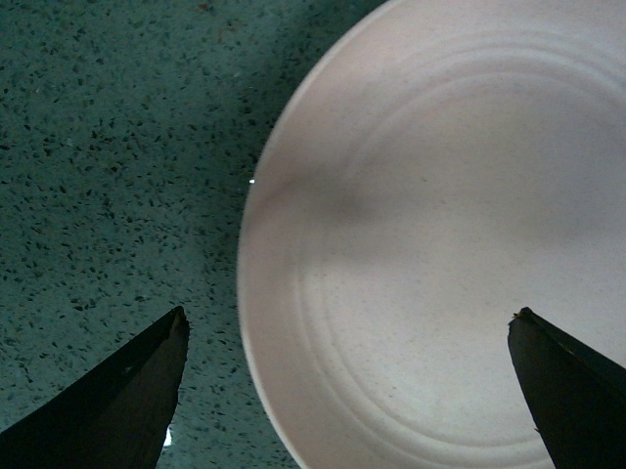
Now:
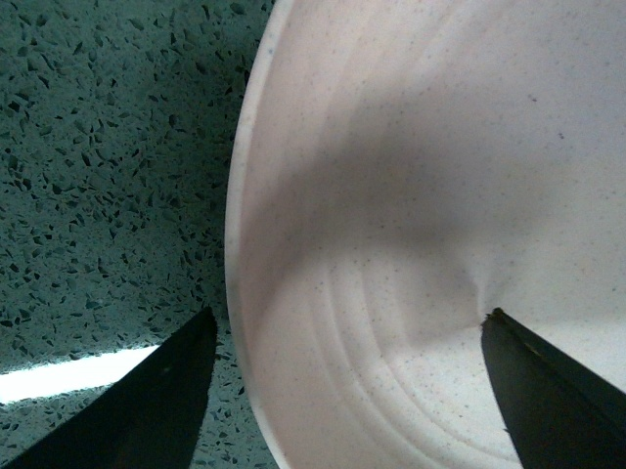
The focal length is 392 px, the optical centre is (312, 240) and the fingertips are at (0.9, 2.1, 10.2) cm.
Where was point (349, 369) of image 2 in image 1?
[310, 351]
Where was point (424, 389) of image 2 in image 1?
[363, 372]
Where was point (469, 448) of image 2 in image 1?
[398, 424]
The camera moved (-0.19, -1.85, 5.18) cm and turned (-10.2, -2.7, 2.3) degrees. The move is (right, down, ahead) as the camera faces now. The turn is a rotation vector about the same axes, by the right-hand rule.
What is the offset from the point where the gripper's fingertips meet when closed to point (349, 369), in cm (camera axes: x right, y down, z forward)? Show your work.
Same point in image 1: (310, 351)
Lens distortion: small
Without the rotation = (310, 351) rotated by (10.2, 2.7, -2.3) degrees = (331, 278)
Shift in y = 278 - 369 = -91 px
Pixels from centre = 278 - 240 = 38 px
Depth = (focal length * move down - pixels from centre * move ahead) / shift = (392 * (-1.85) - 38 * 5.18) / (-91) = (-725.2 - 196.84) / (-91) = -922.04 / (-91) = 10.1 cm
Right of the camera = (x - centre x) * depth / focal length = (349 - 312) * 10.1 / 392 = 1.0 cm
Down from the camera = (y - centre y) * depth / focal length = (369 - 240) * 10.1 / 392 = 3.3 cm
From the fingertips = (right, down, depth) - fingertips = (1.0, 3.3, 10.1) - (0.9, 2.1, 10.2) = (0.1, 1.2, -0.1) cm
Would the fingertips close on that exact spot? maybe
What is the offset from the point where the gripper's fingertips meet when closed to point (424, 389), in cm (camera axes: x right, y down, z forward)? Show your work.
Same point in image 1: (363, 372)
Lens distortion: small
Without the rotation = (363, 372) rotated by (10.2, 2.7, -2.3) degrees = (383, 296)
Shift in y = 296 - 389 = -93 px
Pixels from centre = 296 - 240 = 56 px
Depth = (focal length * move down - pixels from centre * move ahead) / shift = (392 * (-1.85) - 56 * 5.18) / (-93) = (-725.2 - 290.08) / (-93) = -1015.28 / (-93) = 10.9 cm
Right of the camera = (x - centre x) * depth / focal length = (424 - 312) * 10.9 / 392 = 3.1 cm
Down from the camera = (y - centre y) * depth / focal length = (389 - 240) * 10.9 / 392 = 4.1 cm
From the fingertips = (right, down, depth) - fingertips = (3.1, 4.1, 10.9) - (0.9, 2.1, 10.2) = (2.2, 2.0, 0.7) cm
Would the fingertips close on that exact spot? no
